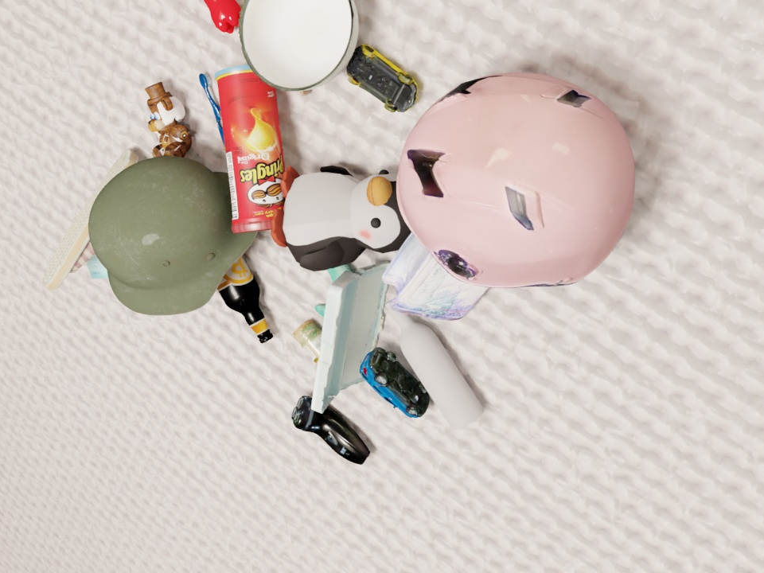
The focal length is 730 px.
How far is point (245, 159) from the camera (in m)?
0.946
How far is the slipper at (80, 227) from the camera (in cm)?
118.7
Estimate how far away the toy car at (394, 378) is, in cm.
103.3
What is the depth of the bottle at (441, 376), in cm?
100.3
